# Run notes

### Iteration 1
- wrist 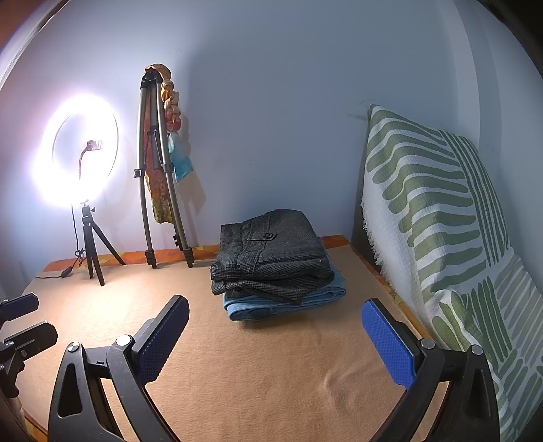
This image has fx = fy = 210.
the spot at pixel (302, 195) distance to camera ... 0.59 m

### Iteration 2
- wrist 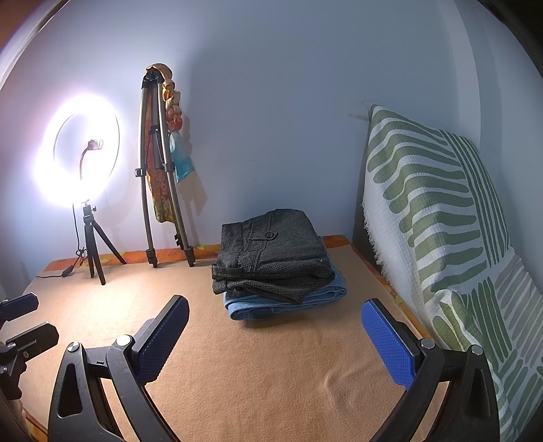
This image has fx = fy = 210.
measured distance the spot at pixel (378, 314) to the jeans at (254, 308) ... 0.29 m
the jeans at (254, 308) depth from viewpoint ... 0.35 m
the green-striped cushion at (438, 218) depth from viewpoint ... 0.34 m
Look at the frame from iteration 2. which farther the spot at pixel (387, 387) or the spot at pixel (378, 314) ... the spot at pixel (387, 387)
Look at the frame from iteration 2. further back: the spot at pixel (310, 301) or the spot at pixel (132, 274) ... the spot at pixel (132, 274)
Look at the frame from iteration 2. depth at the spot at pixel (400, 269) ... 0.42 m
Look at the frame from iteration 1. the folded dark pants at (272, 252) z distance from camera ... 0.39 m
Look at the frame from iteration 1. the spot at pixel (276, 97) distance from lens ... 0.45 m
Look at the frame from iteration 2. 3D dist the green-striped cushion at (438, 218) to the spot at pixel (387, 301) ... 0.21 m
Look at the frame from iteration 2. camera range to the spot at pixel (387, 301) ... 0.38 m
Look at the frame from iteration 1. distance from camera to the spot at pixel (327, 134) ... 0.52 m
